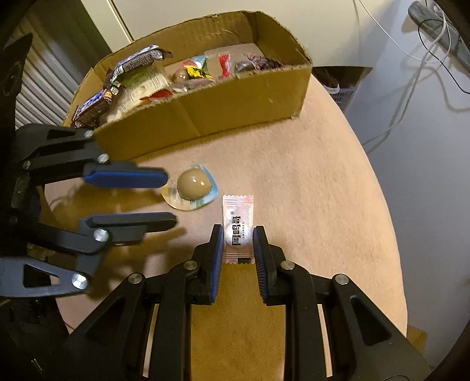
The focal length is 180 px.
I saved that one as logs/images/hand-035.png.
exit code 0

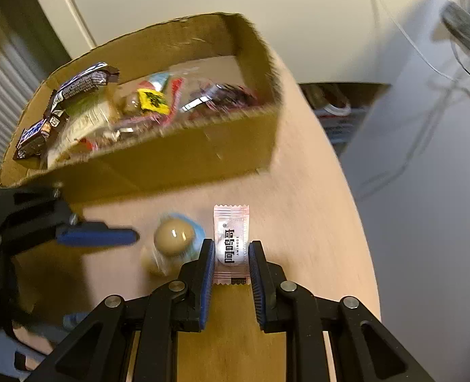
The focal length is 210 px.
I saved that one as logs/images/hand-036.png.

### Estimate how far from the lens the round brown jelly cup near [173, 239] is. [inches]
Around 4.7 in

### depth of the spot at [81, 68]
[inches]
Around 6.7 in

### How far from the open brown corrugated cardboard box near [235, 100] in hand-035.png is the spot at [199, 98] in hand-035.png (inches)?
Around 1.1 in

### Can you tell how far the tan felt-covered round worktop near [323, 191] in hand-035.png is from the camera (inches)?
Around 5.3 in

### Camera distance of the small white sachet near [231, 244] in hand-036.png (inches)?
Around 4.8 in

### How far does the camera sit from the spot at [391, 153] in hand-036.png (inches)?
Around 18.0 in

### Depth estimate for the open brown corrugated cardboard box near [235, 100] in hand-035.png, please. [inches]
Around 4.8 in

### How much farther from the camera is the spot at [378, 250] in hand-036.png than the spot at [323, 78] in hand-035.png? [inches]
3.7 in

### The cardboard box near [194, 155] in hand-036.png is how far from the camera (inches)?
Around 4.4 in

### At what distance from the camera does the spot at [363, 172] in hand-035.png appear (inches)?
Around 5.3 in

